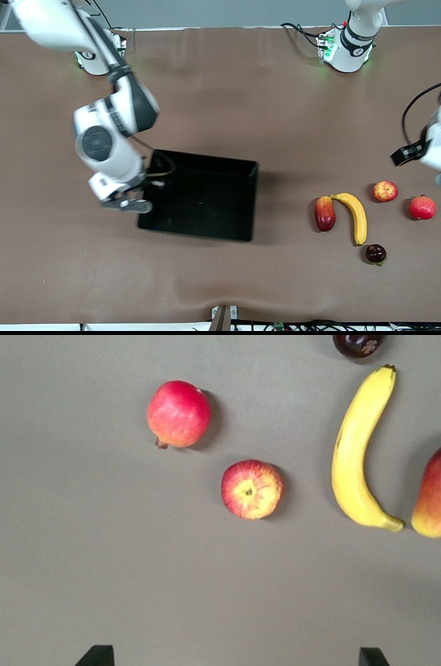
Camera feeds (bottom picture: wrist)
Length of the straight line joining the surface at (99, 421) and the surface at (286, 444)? I get 27.3 cm.
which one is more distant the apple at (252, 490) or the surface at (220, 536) The surface at (220, 536) sits farther back.
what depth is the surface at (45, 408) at Somewhere near 64.0 cm.
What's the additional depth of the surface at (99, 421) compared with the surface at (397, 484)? My estimate is 12.6 cm.
